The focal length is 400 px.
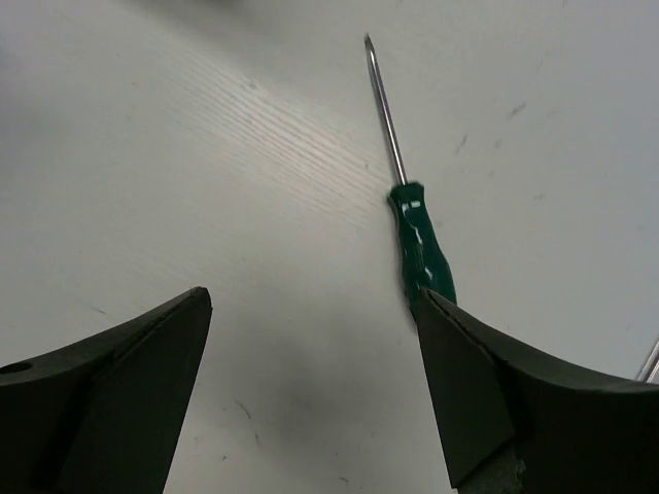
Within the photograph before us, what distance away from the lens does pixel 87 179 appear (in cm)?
25.8

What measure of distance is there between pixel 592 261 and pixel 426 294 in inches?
7.86

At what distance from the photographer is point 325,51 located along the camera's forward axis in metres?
0.260

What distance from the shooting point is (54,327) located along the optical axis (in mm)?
262

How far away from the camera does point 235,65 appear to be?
25.8 centimetres

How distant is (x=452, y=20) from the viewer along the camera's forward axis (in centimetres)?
26.2

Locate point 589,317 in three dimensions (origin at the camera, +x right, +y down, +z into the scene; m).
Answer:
(0.179, 0.044, 0.275)

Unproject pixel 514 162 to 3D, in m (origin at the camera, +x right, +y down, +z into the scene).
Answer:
(0.123, -0.061, 0.268)

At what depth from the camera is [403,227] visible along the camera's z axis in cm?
25.0

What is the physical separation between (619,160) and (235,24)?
0.271m

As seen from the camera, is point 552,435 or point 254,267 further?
point 254,267

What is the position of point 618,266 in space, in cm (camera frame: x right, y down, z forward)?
(19.8, 0.9, 27.4)

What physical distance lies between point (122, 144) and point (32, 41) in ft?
0.276

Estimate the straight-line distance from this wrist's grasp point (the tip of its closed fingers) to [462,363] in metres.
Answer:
0.065

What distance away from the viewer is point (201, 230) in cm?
26.3

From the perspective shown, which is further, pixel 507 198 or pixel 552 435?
pixel 507 198

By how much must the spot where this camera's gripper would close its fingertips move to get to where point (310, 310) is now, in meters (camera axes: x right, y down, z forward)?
(-0.007, 0.021, 0.118)

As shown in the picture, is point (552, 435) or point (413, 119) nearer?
point (552, 435)

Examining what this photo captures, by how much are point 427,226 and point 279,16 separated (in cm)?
16.5

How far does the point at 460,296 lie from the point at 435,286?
0.038 meters

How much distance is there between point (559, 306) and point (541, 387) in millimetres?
244

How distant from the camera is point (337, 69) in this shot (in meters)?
0.261

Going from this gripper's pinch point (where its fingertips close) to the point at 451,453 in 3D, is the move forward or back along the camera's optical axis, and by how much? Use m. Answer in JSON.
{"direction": "back", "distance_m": 0.040}

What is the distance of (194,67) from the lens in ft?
0.845

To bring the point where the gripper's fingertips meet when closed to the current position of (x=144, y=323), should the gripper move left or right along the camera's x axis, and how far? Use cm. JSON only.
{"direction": "left", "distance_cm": 4.2}
